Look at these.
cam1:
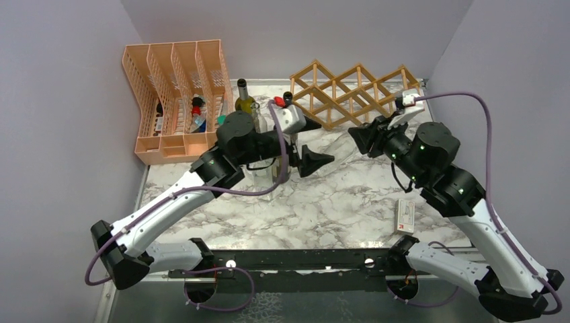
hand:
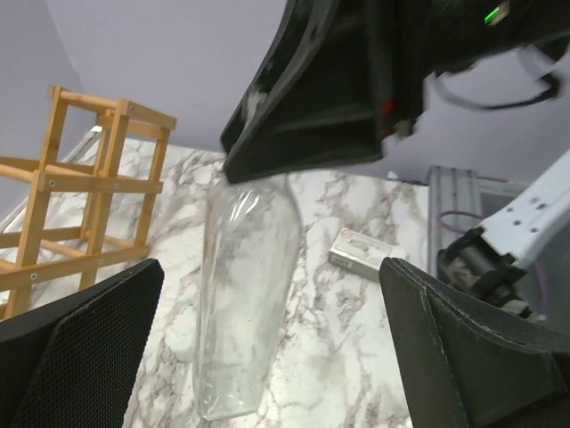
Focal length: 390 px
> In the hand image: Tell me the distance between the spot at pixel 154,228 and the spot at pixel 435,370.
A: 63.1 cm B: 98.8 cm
A
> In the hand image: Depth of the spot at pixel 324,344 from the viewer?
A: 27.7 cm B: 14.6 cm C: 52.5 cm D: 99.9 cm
C
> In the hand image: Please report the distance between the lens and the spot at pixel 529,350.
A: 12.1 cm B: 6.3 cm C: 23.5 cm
B
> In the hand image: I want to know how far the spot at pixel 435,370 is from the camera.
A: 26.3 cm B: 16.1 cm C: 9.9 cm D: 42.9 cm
C
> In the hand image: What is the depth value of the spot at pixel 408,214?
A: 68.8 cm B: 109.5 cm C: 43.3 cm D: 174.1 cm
A
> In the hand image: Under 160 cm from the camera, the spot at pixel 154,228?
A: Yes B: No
A
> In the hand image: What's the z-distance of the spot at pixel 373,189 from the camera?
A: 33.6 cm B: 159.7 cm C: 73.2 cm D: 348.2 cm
C
